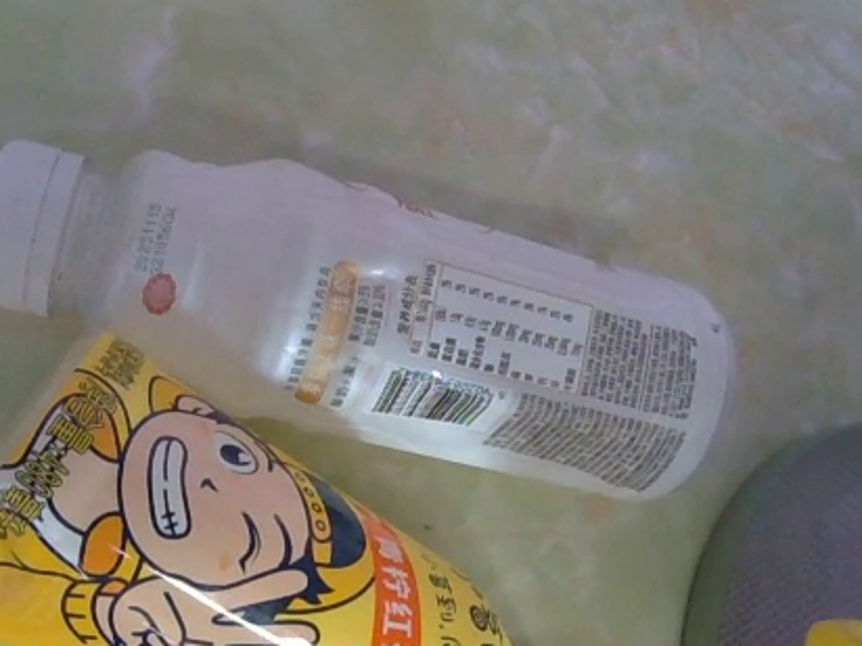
After swapping the positions of the white cap at (x=32, y=180) and the white-labelled bottle at (x=329, y=306) in an editor, which side of the white-labelled bottle at (x=329, y=306) is the white cap at (x=32, y=180) on, right or left?
Answer:
right
If this picture were projected onto a translucent screen, which side would the yellow plastic bottle at (x=147, y=552) be on for someone watching from behind it: right or left?
Answer:
right
Would nudging the yellow plastic bottle at (x=147, y=552) a little to the left in the camera's view make the gap between the yellow plastic bottle at (x=147, y=552) and the gripper smaller or larger?
Answer:
larger
With the camera held level facing south, which way from centre lies the white cap at (x=32, y=180), west or east?
Answer:
east
